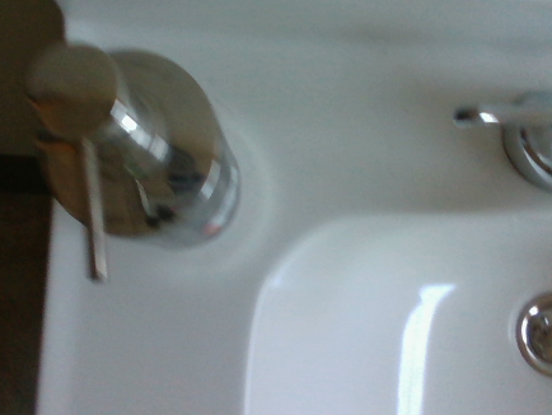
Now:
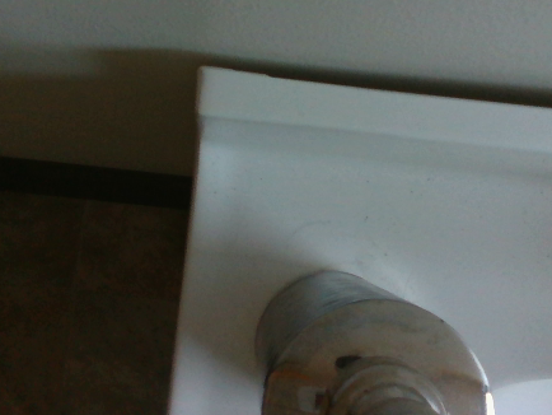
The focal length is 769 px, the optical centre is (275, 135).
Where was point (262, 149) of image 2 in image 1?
[116, 21]
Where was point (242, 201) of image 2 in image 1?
hidden
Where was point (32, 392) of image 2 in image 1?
[28, 383]
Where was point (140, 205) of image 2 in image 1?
hidden
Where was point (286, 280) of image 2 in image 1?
hidden
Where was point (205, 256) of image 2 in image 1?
hidden
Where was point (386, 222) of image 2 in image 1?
[227, 81]
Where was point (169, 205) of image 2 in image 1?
hidden
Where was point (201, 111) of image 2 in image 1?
out of view
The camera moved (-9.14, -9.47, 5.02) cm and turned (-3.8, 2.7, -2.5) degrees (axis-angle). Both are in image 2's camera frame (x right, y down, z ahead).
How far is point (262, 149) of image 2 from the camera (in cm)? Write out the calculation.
In image 1: (116, 21)
Lens distortion: small
Without the rotation = (116, 21) rotated by (3.8, -2.7, 2.5) degrees = (82, -41)
Disparity in y = -41 - 149 = -190 px
Pixels from centre = -41 - 135 = -176 px
Depth = (focal length * move down - pixels from centre * move ahead) / disparity = (769 * (-9.47) - (-176) * 5.02) / (-190) = (-7282.43 - (-883.52)) / (-190) = -6398.91 / (-190) = 33.7 cm
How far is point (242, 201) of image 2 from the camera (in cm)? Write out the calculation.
In image 1: hidden, so can't triangulate
Depth: about 34.3 cm
